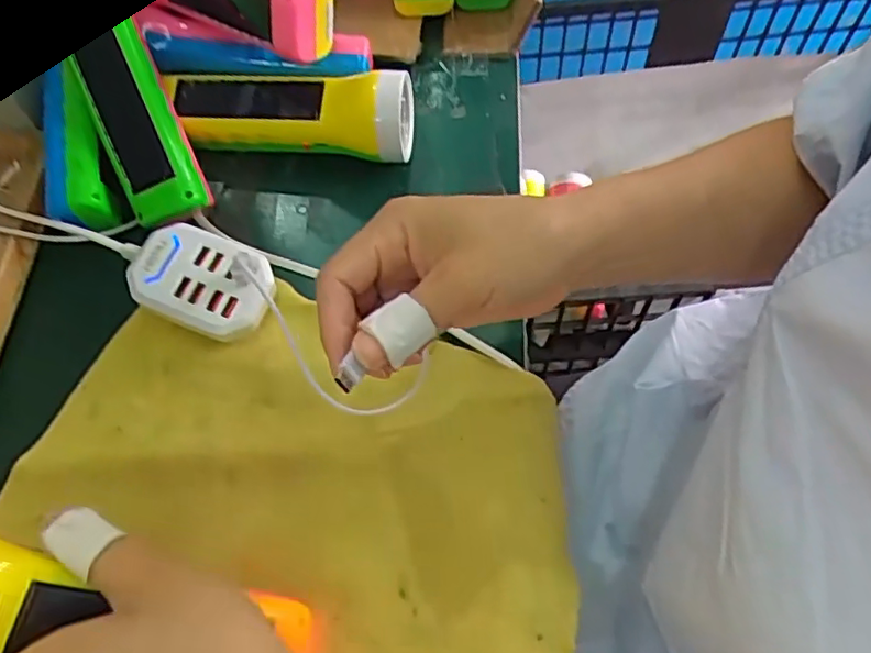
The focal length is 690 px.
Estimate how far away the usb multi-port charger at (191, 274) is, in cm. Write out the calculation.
Edges: (137, 252), (266, 311)
Actual span ≈ 7.9 cm
Span in pixels = √((266 - 137)² + (311 - 252)²) = 142 px
Distance from the camera = focal length · actual span / span in pixels = 690 · 7.9 / 142 = 38.4 cm
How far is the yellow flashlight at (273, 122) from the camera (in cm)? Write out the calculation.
Edges: (177, 115), (413, 115)
Actual span ≈ 14.8 cm
Span in pixels = 413 - 177 = 236 px
Distance from the camera = focal length · actual span / span in pixels = 690 · 14.8 / 236 = 43.3 cm
